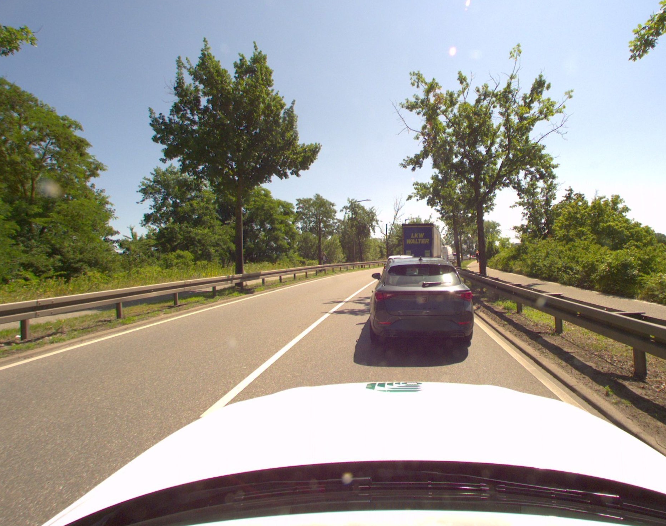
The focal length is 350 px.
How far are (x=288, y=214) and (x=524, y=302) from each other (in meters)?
43.3

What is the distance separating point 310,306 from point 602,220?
51.6 ft

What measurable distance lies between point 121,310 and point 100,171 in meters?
18.4

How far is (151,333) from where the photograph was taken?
7513 millimetres

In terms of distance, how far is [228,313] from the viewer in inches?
385

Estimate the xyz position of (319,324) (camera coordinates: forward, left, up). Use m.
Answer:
(7.64, 0.23, -1.30)

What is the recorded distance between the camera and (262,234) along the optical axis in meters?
44.9

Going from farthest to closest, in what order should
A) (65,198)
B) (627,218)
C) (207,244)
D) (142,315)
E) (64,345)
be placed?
1. (207,244)
2. (65,198)
3. (627,218)
4. (142,315)
5. (64,345)

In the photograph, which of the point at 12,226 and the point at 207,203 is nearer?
the point at 12,226

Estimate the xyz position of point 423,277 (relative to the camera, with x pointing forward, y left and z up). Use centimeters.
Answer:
(504, -137, -22)

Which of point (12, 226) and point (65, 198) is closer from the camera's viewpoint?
point (12, 226)

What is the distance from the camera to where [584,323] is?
3902 mm

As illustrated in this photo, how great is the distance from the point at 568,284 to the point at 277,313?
1042cm

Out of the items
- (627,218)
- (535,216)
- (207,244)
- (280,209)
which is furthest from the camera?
(280,209)

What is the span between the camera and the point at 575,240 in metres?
15.6

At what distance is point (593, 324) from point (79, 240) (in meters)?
31.3

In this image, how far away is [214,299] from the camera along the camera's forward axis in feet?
40.1

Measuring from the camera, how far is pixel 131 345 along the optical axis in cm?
667

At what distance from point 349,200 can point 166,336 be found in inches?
1309

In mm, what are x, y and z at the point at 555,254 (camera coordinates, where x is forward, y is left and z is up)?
(14013, -9966, 379)

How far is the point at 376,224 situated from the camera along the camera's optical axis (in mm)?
40399

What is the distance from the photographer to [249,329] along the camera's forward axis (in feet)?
24.8
